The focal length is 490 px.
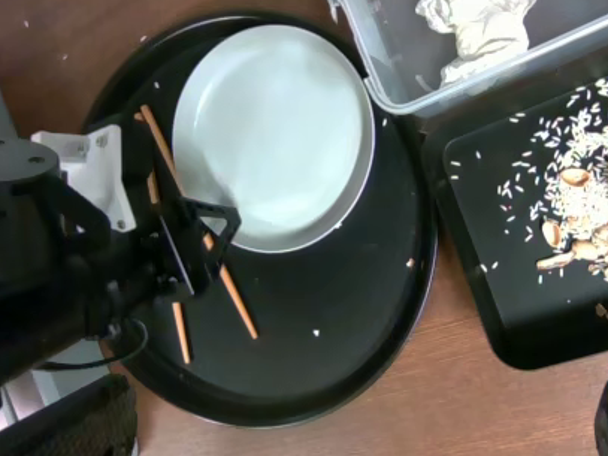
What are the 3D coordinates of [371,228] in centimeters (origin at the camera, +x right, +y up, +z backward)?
(5.7, 0.0, -40.3)

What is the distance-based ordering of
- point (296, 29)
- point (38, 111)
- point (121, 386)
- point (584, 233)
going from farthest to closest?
point (38, 111) > point (296, 29) > point (584, 233) > point (121, 386)

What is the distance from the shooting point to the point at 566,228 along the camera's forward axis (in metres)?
0.343

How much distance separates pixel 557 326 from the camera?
1.148 feet

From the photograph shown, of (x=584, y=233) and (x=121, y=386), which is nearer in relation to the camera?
(x=121, y=386)

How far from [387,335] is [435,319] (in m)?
0.042

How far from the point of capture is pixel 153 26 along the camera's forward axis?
0.484 metres

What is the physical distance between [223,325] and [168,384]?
84 millimetres

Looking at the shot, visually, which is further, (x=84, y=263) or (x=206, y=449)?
(x=206, y=449)

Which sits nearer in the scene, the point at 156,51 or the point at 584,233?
the point at 584,233

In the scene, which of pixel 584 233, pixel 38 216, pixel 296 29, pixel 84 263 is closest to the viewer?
pixel 38 216

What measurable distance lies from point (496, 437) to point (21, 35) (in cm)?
61.3

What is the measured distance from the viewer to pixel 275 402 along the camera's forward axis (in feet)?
1.470

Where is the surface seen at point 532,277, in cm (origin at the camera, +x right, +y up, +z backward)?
(17.6, -3.8, -35.5)

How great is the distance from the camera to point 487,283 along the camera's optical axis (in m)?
0.369

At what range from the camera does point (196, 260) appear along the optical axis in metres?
0.344

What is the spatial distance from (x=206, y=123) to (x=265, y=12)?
110 mm

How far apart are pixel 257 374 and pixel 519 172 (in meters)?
0.290

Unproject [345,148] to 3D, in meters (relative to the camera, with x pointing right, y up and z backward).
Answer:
(0.036, 0.066, -0.404)

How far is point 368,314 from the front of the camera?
0.409 metres

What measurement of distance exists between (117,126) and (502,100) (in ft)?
0.905

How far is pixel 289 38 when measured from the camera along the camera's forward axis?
0.407 m

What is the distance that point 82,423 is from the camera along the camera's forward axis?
8.3cm
